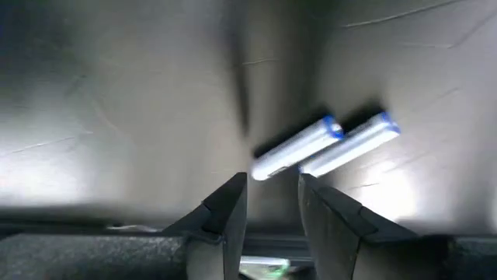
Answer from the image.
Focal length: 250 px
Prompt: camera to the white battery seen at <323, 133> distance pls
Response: 10.3 centimetres

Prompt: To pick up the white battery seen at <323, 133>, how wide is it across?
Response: 1.1 centimetres

